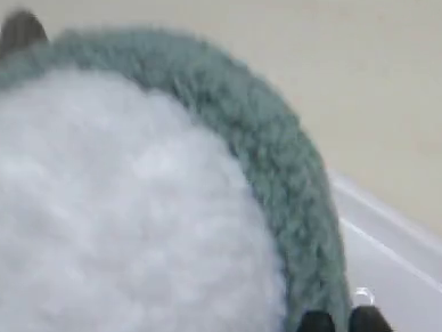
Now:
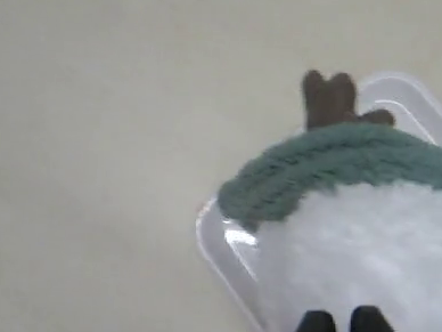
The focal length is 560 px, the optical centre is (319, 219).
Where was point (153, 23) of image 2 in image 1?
out of view
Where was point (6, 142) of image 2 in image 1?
out of view
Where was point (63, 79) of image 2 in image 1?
out of view
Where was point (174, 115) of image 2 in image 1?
out of view
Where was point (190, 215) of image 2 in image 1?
out of view
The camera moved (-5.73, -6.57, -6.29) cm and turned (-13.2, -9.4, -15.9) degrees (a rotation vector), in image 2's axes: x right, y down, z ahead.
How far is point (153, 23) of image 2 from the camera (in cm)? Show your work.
In image 1: out of view, so can't triangulate
Estimated depth ≈ 43.0 cm
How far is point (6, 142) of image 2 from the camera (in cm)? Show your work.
In image 1: out of view, so can't triangulate
Estimated depth ≈ 42.2 cm
